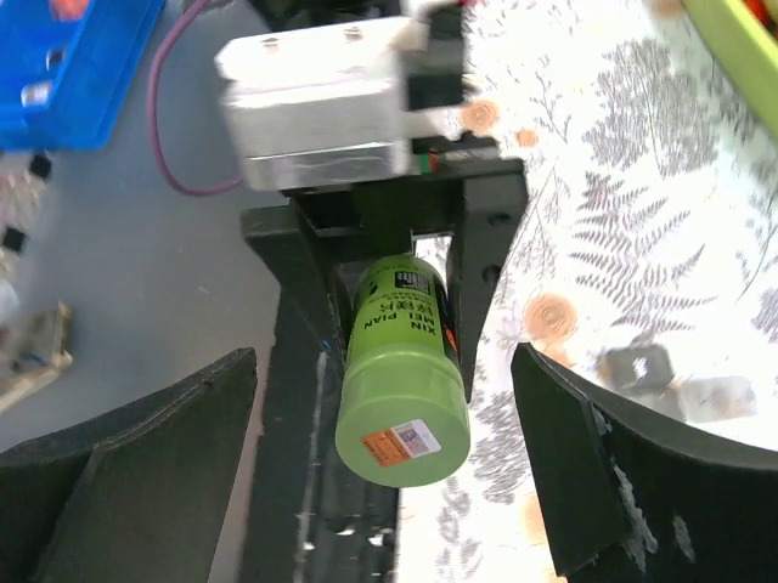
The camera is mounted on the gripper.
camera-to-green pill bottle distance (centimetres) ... 17
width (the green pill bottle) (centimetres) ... 4
